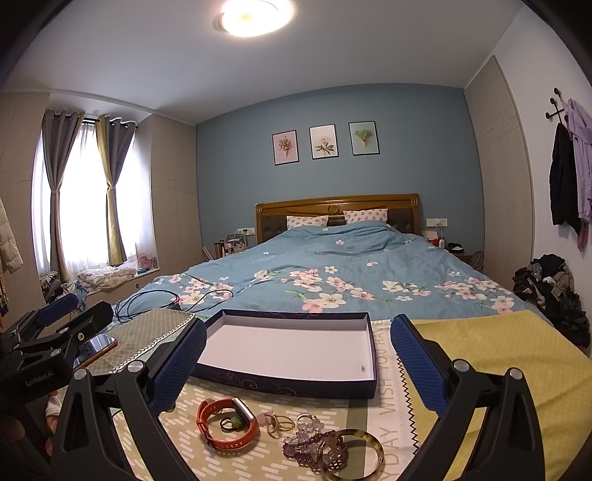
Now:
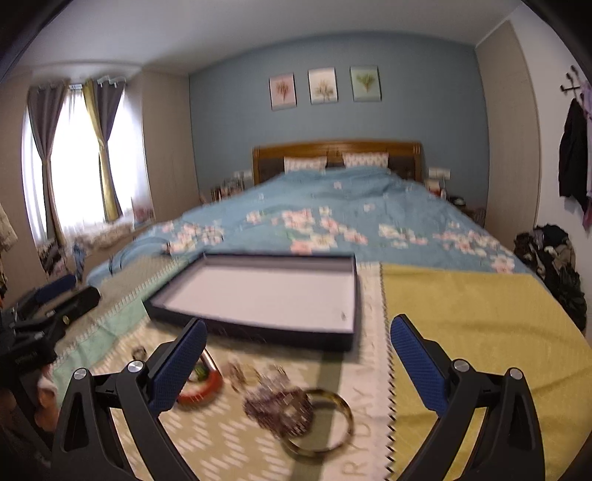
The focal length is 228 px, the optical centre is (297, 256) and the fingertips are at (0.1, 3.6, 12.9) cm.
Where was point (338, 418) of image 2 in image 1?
[370, 453]
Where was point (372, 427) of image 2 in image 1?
[399, 456]
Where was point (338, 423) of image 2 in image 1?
[370, 456]
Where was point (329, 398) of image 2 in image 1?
[360, 436]
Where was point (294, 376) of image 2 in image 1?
[326, 422]
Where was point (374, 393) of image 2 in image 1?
[398, 430]
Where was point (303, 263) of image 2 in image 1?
[319, 323]
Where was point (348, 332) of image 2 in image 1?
[369, 379]
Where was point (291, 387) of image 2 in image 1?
[324, 430]
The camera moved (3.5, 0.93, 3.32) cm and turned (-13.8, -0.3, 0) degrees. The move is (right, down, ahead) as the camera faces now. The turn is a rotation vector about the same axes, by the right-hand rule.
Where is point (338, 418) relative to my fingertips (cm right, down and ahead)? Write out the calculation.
Same point in image 1: (370, 453)
Lens distortion: too large to triangulate
Depth: about 15.4 cm
Right of the camera: about 3.5 cm
Down from the camera: about 13.7 cm
Offset = (right, down, depth) - fingertips = (3.5, 13.7, 15.4) - (0.1, 3.6, 12.9) = (3.4, 10.1, 2.5) cm
Is that point where the fingertips would close? no
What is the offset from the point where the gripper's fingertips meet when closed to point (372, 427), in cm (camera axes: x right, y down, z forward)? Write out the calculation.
Same point in image 1: (399, 456)
Lens distortion: too large to triangulate
Depth: about 14.0 cm
Right of the camera: about 6.2 cm
Down from the camera: about 14.0 cm
Offset = (right, down, depth) - fingertips = (6.2, 14.0, 14.0) - (0.1, 3.6, 12.9) = (6.1, 10.4, 1.1) cm
Is that point where the fingertips would close? no
